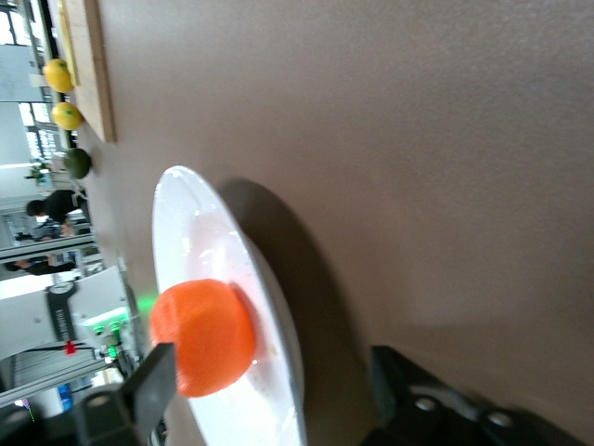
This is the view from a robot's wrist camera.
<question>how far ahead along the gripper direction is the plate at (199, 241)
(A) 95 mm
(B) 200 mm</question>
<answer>(A) 95 mm</answer>
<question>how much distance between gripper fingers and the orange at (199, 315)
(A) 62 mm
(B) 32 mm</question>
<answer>(A) 62 mm</answer>
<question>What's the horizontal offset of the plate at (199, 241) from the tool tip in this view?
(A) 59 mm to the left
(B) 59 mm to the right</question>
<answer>(A) 59 mm to the left</answer>
